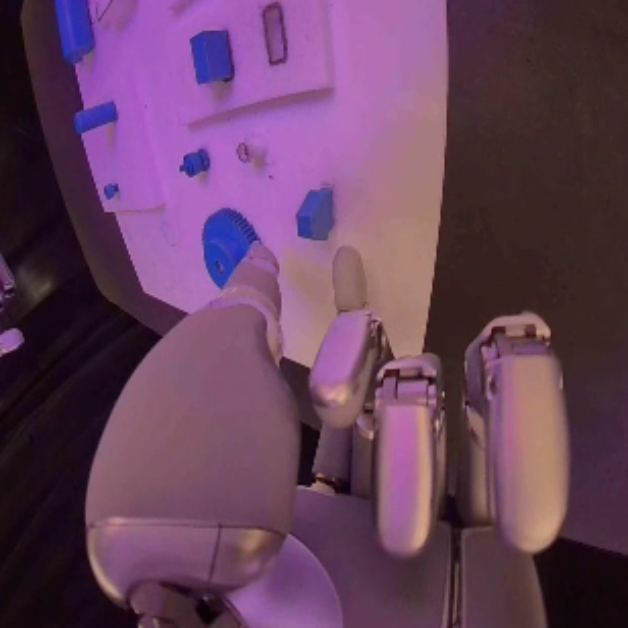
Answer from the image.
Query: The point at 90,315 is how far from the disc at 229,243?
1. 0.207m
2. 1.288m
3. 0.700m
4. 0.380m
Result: 2. 1.288m
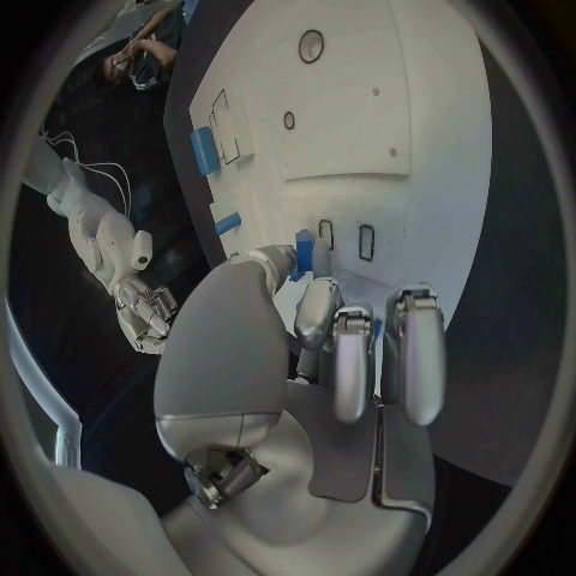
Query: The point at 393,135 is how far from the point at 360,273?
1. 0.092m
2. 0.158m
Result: 1. 0.092m
